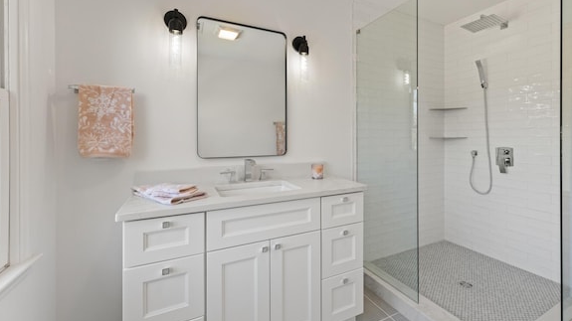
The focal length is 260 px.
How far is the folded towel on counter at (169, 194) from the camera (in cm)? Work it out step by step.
Edges: (133, 194), (206, 194)
Actual span ~ 37.0 cm
Apparent span = 206 - 133 = 73 px
Depth = focal length * actual span / apparent span = 260 * 37.0 / 73 = 131.8 cm
